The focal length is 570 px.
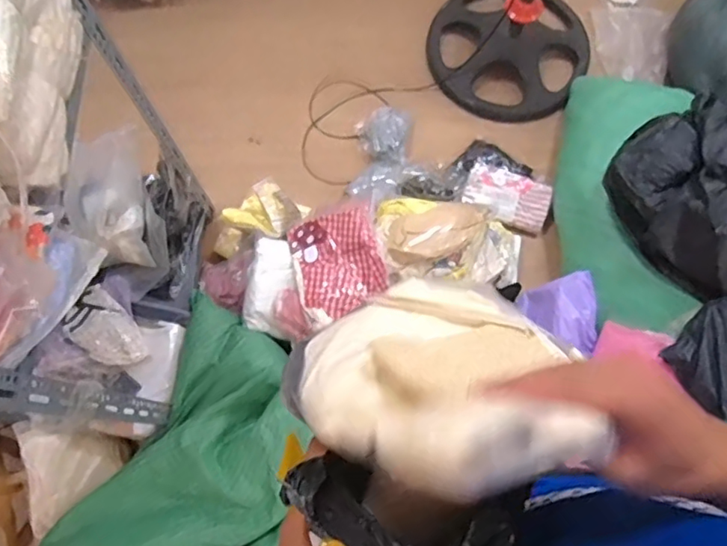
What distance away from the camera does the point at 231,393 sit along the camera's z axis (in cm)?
123.5

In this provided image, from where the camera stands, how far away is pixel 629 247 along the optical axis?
1296mm

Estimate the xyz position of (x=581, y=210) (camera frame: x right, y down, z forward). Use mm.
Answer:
(521, -149, 1387)

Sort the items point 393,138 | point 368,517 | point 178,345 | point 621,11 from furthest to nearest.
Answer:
point 621,11 → point 393,138 → point 178,345 → point 368,517

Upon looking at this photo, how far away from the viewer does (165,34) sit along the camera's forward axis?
5.584 ft

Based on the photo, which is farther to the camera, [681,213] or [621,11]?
[621,11]

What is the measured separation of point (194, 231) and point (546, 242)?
0.91 metres

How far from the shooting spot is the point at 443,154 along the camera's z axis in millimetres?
1665

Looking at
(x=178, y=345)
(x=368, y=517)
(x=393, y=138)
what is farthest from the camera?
(x=393, y=138)

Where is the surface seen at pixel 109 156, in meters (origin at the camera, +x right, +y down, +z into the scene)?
(-0.584, -0.267, 1.311)

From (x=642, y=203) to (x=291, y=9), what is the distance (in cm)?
129.3

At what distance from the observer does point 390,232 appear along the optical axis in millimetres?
1286

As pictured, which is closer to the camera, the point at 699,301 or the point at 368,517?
the point at 368,517

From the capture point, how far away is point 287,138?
1.64 meters

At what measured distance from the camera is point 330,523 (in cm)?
39.1

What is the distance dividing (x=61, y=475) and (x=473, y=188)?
1.20m

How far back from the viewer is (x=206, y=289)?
1375mm

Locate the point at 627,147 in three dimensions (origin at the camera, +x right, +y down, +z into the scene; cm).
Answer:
(56.1, -26.6, 123.6)

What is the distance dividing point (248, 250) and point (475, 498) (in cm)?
112.4

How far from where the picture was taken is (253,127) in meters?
1.65

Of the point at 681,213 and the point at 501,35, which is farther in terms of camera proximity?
the point at 501,35

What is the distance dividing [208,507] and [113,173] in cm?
76.5

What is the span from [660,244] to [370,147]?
2.443 ft
